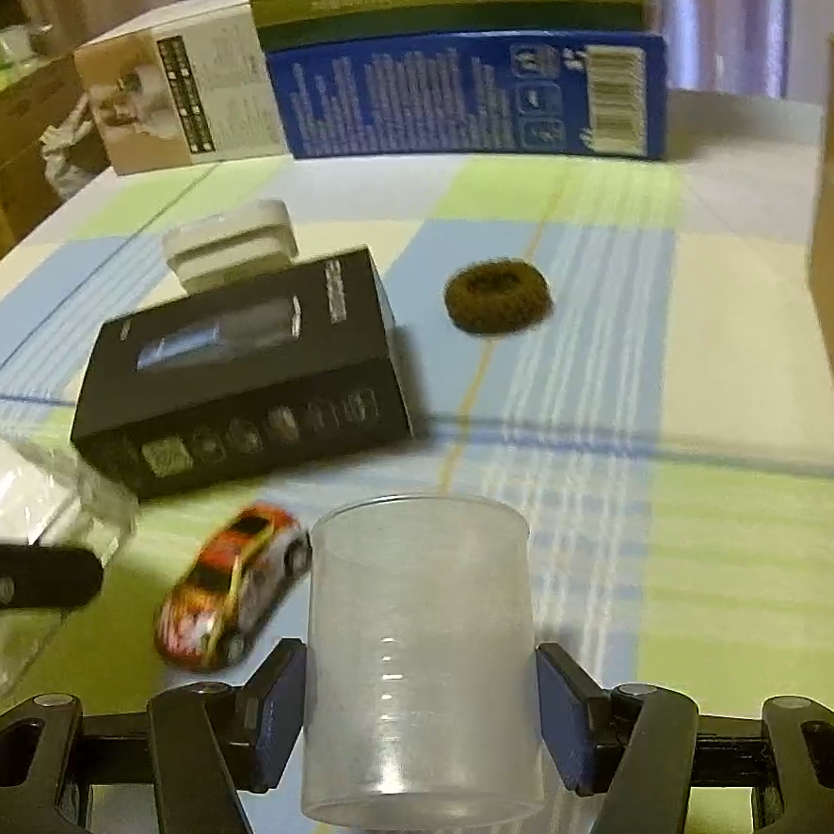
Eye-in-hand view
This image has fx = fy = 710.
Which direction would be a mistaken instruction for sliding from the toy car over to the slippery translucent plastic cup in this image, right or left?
left

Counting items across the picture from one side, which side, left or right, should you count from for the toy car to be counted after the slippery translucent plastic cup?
right

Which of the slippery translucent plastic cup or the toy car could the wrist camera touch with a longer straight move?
the toy car

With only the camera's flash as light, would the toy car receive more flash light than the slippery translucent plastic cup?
no

